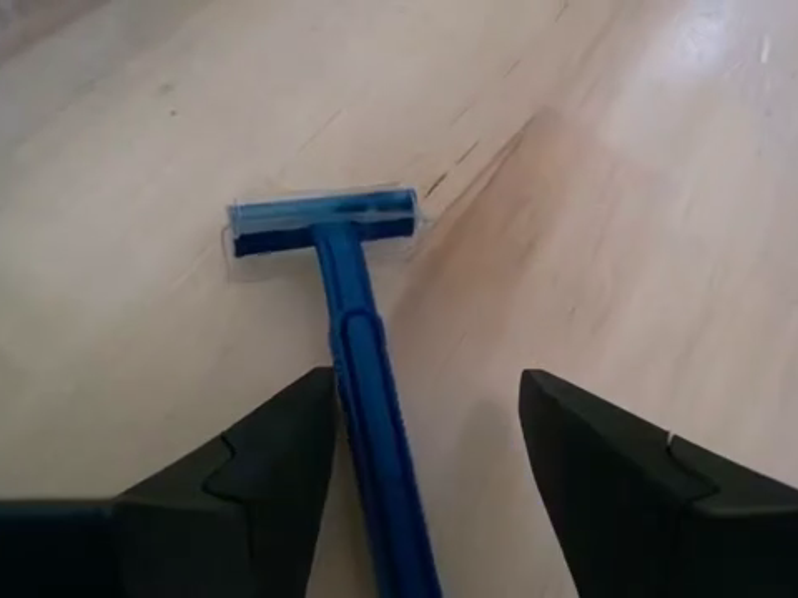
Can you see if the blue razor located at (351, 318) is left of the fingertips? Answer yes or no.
yes
